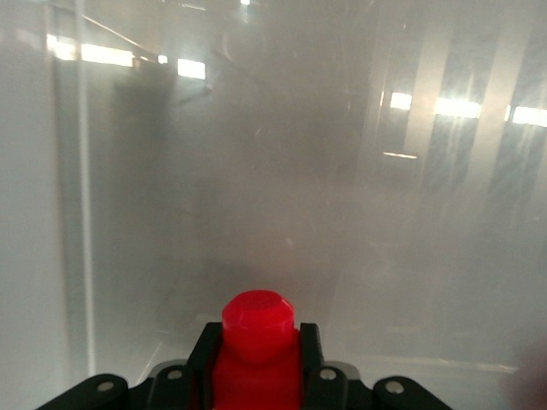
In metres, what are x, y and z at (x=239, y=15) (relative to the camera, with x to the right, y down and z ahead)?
(-0.013, -0.072, 0.147)

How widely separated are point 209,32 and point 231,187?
0.201 feet

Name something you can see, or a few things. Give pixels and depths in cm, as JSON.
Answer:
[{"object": "red block", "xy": [258, 360], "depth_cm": 12.8}]

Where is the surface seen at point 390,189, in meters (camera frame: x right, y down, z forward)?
(0.049, -0.007, 0.161)

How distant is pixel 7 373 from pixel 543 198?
0.270 meters

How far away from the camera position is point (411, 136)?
154 millimetres

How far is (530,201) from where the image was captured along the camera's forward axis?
0.158m

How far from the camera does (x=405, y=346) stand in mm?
180

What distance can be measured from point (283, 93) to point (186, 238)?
0.076 metres

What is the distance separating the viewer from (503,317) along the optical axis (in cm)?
17.3

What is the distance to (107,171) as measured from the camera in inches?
6.55

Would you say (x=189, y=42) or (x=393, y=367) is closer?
(x=189, y=42)

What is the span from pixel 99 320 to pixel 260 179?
10.6cm

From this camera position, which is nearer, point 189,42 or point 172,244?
point 189,42

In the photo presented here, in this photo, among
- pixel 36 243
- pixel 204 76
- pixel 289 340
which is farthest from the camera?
pixel 36 243

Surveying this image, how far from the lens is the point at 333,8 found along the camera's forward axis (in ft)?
0.473

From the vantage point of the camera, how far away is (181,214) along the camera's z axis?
0.556 feet

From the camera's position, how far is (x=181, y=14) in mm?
149
